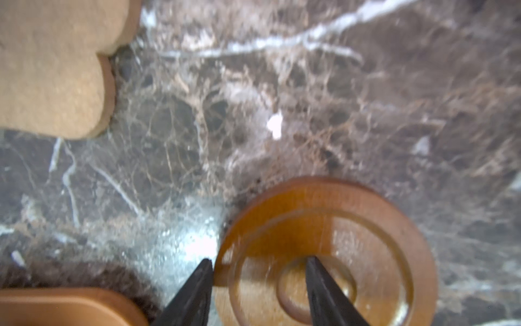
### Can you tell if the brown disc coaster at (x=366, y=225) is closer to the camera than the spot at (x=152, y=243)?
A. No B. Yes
B

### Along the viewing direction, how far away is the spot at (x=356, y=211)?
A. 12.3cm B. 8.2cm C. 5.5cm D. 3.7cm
B

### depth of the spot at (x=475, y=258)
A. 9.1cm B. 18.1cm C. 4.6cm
A

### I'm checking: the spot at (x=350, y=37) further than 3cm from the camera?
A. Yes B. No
A

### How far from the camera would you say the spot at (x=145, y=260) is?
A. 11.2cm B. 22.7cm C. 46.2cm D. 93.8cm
A

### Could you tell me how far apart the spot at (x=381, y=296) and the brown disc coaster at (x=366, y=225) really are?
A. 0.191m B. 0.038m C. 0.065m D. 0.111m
B

